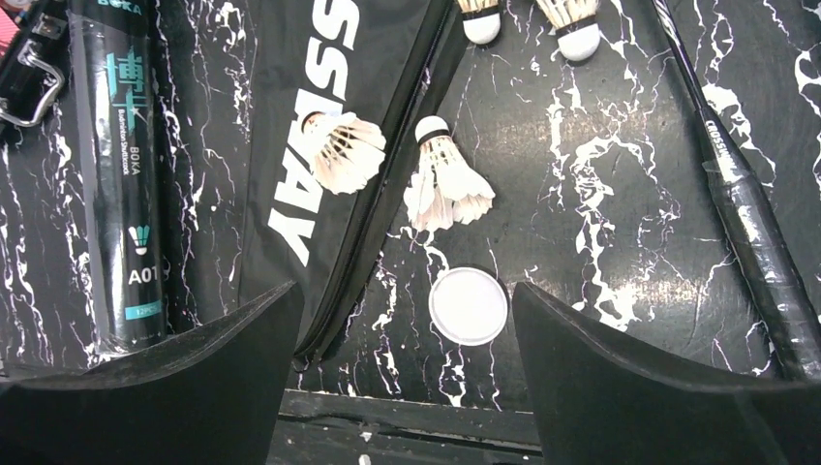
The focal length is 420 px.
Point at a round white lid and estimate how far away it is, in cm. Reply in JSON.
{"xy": [469, 297], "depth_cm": 35.1}
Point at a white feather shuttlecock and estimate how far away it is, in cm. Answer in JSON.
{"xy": [486, 31], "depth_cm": 30.1}
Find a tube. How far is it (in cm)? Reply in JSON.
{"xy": [106, 21], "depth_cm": 39.5}
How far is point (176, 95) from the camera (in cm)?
44.3
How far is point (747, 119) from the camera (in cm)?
26.7
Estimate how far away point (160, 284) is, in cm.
45.9
